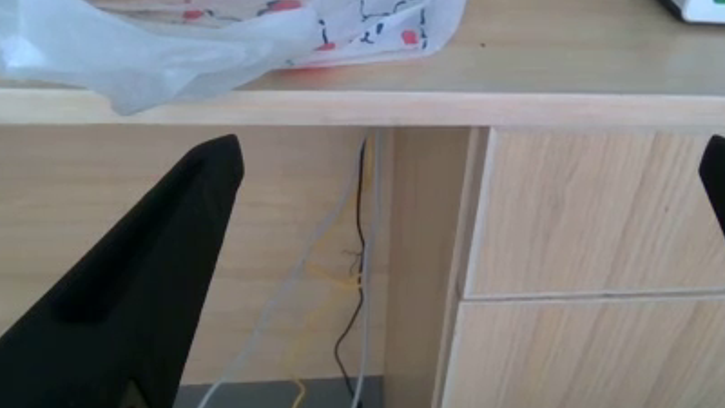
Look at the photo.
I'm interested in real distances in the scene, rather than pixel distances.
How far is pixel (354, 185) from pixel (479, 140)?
55.0 cm.
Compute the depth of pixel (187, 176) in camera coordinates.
11.4 cm.
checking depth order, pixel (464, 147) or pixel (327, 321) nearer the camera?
Pixel (464, 147).
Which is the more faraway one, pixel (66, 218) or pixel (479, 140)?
Pixel (66, 218).
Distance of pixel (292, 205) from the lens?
87.8 cm.
